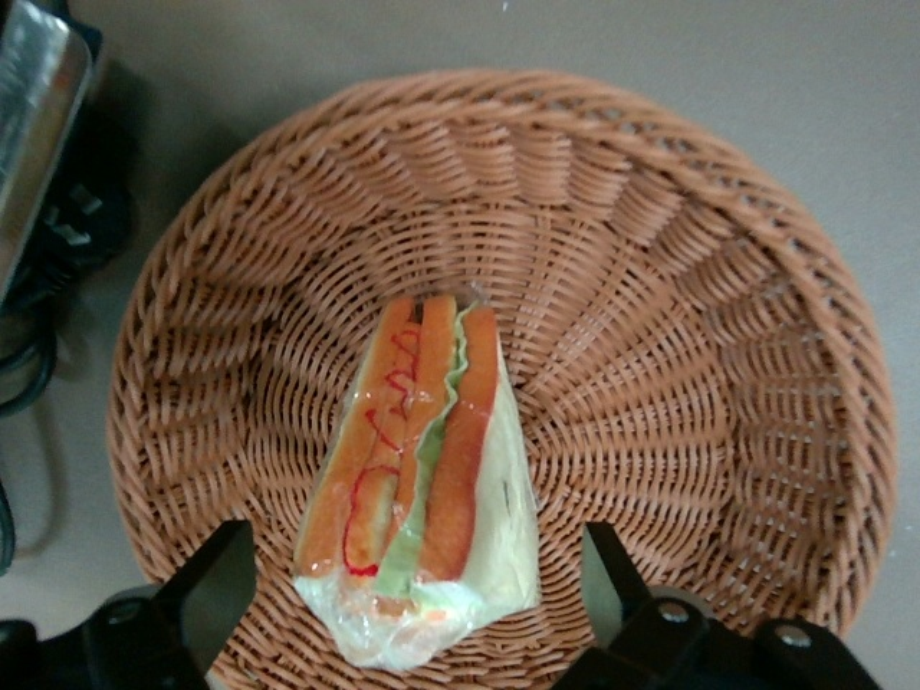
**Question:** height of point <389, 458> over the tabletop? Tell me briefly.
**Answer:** It's 0.101 m up.

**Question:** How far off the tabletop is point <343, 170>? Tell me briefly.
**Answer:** It's 0.040 m up.

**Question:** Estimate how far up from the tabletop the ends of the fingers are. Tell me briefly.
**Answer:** The tips are 0.100 m up.

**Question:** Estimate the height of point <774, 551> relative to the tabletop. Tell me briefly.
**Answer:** Its height is 0.031 m.

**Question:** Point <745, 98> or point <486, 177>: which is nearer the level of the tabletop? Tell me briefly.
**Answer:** Point <745, 98> is lower.

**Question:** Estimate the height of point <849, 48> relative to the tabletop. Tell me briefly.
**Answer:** Its height is 0.000 m.

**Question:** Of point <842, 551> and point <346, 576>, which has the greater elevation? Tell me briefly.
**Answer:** It's point <346, 576>.

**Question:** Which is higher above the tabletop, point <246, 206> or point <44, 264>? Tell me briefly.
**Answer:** Point <246, 206> is higher.

